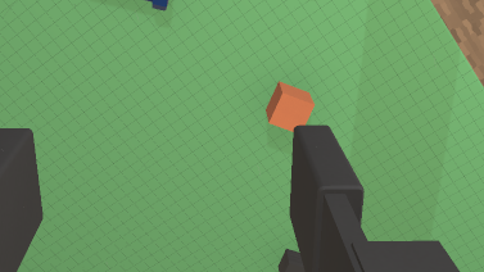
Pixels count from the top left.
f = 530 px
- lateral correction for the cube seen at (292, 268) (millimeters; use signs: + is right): +92
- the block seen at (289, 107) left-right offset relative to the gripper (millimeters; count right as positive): +80
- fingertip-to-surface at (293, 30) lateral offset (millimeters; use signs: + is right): +85
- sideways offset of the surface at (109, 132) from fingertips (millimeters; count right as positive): -74
